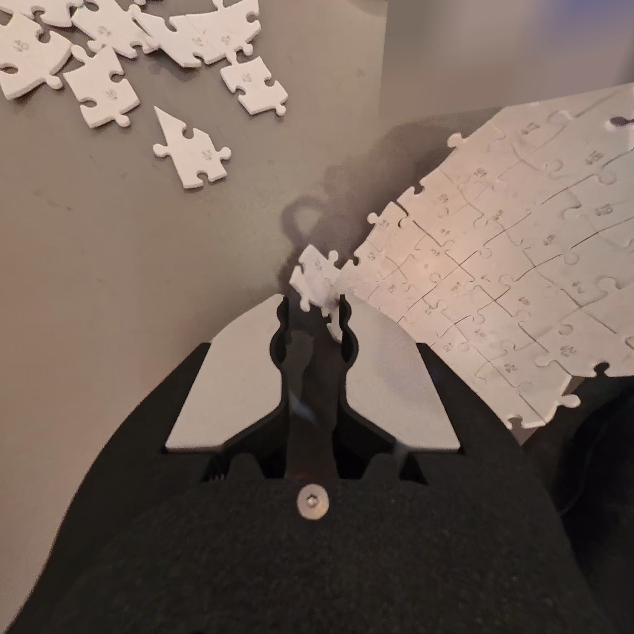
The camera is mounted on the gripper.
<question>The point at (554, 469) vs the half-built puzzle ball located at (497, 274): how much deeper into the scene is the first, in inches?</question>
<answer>5.0</answer>
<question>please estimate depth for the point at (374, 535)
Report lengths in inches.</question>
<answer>1.8</answer>
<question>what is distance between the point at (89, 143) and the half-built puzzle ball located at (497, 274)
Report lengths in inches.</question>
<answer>7.9</answer>
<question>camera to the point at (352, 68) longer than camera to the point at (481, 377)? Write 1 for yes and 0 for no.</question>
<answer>1</answer>
